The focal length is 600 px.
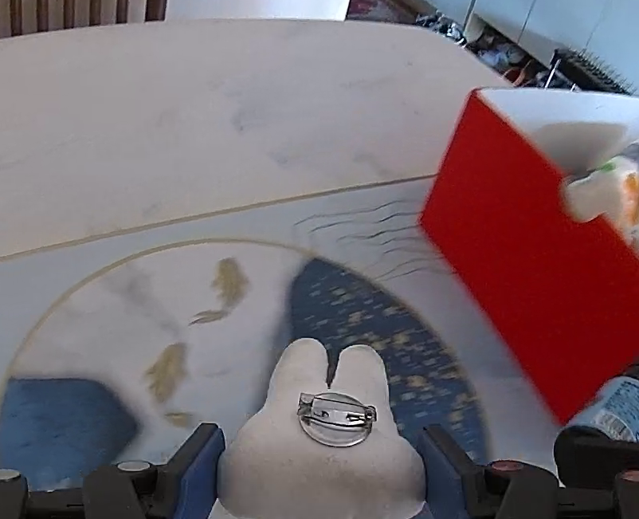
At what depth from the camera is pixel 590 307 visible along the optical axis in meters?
0.281

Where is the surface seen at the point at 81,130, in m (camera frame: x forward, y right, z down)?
(0.413, -0.176, -0.098)

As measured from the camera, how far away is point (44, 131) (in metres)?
0.404

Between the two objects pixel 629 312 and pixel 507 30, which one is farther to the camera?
pixel 507 30

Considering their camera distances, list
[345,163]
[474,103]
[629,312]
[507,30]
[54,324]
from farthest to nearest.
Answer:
[507,30] > [345,163] > [474,103] > [54,324] > [629,312]

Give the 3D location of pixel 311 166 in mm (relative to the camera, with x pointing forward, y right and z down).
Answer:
(434, -6, -68)

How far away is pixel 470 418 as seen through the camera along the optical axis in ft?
0.994

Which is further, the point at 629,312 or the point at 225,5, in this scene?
the point at 225,5

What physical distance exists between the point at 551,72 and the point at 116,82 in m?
2.036

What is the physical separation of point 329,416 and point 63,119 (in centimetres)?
37.4

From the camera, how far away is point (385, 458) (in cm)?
12.9

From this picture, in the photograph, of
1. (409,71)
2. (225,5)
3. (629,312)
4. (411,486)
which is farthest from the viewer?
(225,5)

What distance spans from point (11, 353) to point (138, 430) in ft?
0.264

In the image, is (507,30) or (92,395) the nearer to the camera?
(92,395)

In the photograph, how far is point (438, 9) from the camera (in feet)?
9.157

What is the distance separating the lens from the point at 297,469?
0.127 metres

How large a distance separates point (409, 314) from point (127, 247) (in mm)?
171

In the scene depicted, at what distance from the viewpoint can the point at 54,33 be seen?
0.513 m

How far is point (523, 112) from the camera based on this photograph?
37.0 centimetres

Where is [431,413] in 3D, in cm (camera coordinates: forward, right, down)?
(30.1, 5.9, 8.0)

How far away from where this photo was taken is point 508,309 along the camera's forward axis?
0.339 meters

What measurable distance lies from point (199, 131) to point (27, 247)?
167mm

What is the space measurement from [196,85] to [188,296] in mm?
235
